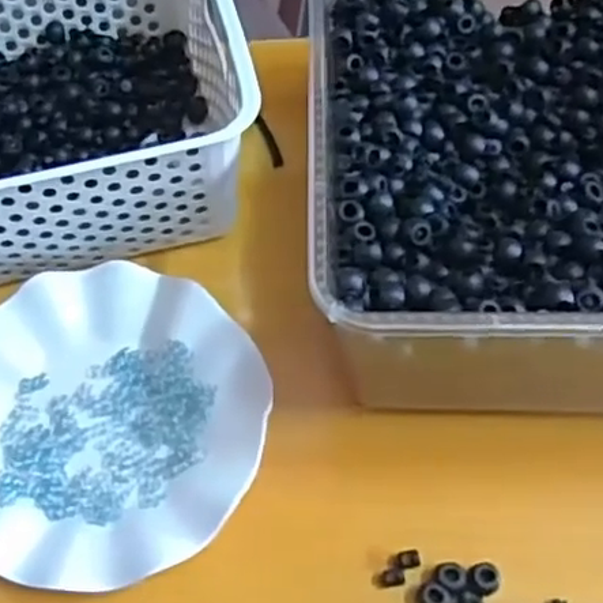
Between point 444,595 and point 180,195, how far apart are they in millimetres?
252

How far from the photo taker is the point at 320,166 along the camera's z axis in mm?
390

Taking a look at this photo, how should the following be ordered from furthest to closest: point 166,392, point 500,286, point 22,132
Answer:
point 22,132 > point 166,392 > point 500,286

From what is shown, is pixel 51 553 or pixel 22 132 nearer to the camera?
pixel 51 553

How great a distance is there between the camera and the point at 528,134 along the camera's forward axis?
515 millimetres

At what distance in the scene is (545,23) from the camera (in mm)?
545

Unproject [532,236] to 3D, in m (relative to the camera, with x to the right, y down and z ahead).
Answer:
(0.117, -0.034, 0.449)

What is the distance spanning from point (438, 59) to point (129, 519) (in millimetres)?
325

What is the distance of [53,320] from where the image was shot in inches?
19.48

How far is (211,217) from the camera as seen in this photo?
1.670ft

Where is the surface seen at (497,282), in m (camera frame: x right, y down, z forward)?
(0.093, -0.010, 0.420)

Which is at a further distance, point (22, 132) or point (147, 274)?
point (22, 132)

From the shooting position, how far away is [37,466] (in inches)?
17.87

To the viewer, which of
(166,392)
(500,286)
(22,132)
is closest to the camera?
(500,286)

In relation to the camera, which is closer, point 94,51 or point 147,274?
point 147,274

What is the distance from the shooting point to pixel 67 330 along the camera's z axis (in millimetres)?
495

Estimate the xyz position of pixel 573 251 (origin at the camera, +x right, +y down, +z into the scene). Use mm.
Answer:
(133, -25, 437)

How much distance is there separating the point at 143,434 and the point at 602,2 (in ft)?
1.265

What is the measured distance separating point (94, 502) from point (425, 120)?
286 millimetres

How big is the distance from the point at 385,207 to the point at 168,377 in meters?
0.154

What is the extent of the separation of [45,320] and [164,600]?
0.175 meters

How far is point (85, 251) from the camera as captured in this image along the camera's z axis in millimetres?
503

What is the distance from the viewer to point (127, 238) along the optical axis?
19.80 inches
